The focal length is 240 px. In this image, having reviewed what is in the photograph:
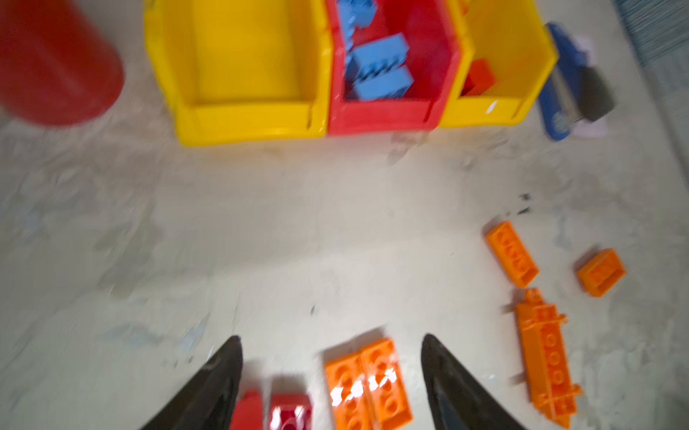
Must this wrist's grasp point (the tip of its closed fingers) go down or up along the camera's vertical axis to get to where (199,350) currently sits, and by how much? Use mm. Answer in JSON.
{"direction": "down", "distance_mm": 55}

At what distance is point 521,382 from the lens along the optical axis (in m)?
0.253

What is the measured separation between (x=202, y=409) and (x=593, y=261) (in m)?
0.435

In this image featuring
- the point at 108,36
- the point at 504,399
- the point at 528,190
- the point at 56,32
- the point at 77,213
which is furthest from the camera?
the point at 528,190

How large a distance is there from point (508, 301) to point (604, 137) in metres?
0.312

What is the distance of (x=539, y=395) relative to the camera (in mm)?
234

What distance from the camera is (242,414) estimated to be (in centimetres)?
16.4

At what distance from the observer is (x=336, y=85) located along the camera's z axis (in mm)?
195

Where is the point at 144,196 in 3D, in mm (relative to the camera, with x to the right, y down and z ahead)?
(-156, -8, 202)

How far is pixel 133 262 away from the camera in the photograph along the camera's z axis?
19.1 cm

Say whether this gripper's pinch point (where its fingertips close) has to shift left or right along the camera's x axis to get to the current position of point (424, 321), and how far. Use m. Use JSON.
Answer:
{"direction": "right", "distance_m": 0.094}

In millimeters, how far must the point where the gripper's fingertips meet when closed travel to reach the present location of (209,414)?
44

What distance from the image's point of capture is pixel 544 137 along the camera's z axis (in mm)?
336

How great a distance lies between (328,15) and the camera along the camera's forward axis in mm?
184

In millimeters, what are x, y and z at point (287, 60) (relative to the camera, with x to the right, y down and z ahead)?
(-46, -145, 255)

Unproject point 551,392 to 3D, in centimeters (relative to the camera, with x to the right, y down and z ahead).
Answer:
(21.8, 17.2, 23.8)

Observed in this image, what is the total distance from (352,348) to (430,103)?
23.0 centimetres

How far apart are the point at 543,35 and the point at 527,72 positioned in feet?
0.105

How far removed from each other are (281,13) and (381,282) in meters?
0.287

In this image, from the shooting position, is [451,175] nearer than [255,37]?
No

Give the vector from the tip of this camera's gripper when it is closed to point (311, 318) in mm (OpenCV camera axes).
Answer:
(-17, 42, 121)

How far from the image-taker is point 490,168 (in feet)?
0.986

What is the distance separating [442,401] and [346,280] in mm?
149

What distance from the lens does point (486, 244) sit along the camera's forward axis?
0.908ft

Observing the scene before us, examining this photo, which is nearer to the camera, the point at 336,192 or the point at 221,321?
the point at 221,321

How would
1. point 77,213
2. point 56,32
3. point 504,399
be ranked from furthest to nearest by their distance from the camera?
point 504,399, point 77,213, point 56,32
